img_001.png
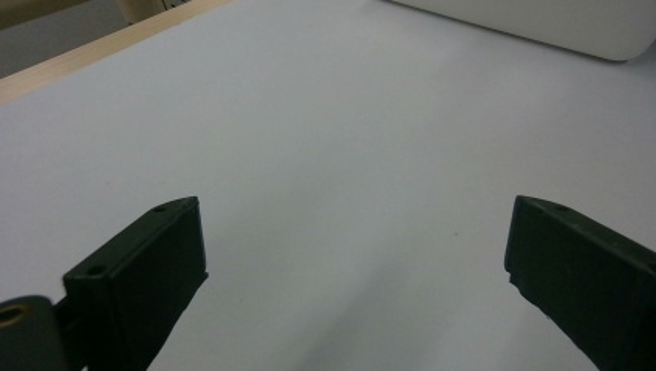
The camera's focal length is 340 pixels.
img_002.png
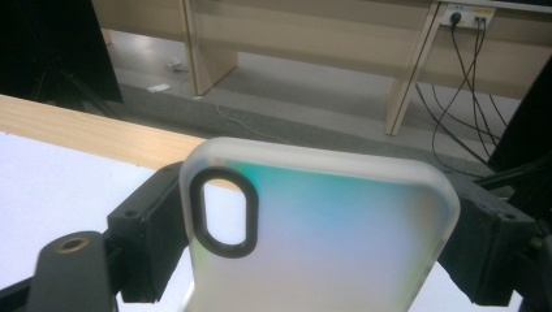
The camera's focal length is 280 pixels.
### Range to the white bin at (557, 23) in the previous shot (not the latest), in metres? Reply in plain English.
Somewhere near 0.28 m.

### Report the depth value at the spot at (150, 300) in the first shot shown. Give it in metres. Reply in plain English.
Roughly 0.07 m.

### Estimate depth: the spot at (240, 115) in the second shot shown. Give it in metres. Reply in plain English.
About 1.66 m.

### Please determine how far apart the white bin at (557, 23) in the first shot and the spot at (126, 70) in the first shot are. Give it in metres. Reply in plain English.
Best guess: 0.38 m.

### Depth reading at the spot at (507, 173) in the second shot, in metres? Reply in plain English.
The spot at (507, 173) in the second shot sits about 1.00 m away.

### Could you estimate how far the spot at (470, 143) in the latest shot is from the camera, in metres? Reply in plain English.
1.57 m.

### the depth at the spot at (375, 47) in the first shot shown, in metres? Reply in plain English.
Close to 0.32 m.

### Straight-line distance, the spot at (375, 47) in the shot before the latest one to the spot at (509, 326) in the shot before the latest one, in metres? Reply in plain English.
~0.26 m

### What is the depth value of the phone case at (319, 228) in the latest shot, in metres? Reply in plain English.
Its depth is about 0.08 m.

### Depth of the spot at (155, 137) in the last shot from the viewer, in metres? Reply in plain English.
Maybe 0.42 m.

